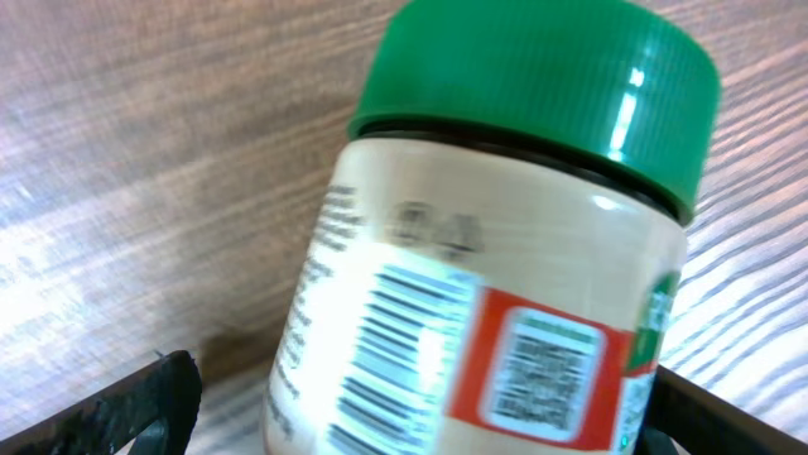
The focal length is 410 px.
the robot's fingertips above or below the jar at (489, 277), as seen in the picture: below
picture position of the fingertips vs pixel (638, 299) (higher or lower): lower
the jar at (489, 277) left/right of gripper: right
